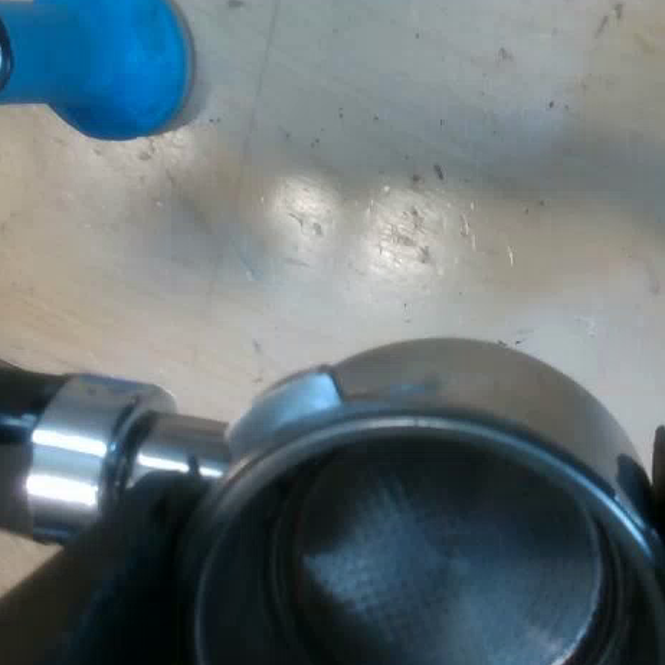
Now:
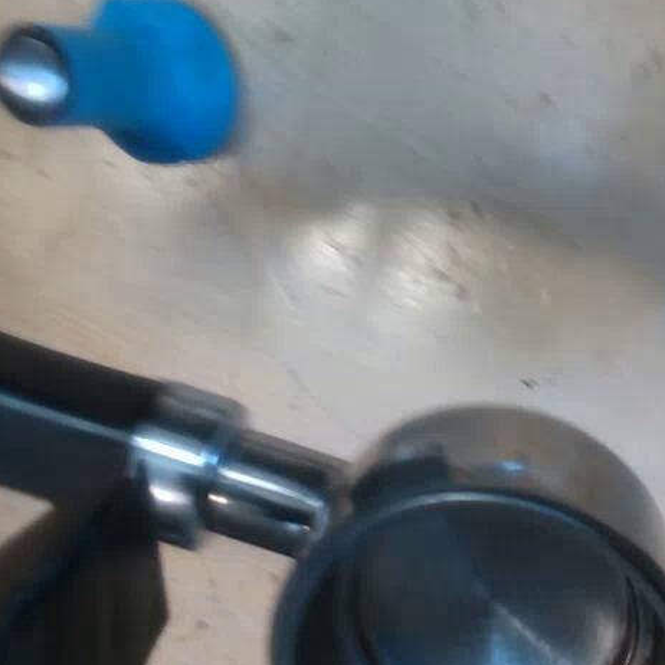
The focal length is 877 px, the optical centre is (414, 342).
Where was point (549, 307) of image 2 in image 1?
[516, 267]
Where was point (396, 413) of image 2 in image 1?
hidden
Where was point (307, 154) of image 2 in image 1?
[262, 122]
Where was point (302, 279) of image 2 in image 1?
[265, 251]
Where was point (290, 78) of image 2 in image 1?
[240, 43]
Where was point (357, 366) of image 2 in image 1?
[326, 336]
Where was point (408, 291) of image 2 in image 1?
[371, 257]
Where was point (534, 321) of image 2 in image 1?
[502, 282]
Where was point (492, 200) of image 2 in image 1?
[454, 161]
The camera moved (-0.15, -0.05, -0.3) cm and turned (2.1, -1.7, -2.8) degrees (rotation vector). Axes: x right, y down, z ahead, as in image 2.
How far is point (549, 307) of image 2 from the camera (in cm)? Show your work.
Match in image 1: (516, 267)
Lens distortion: small
Corrected for the turn = (516, 267) rotated by (-2.1, 1.7, 2.8) degrees = (545, 305)
Shift in x = 545 - 549 = -4 px, too small to triangulate
Depth ~ 27.0 cm
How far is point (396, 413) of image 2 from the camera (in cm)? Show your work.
Match in image 1: hidden, so can't triangulate
Depth ~ 29.4 cm
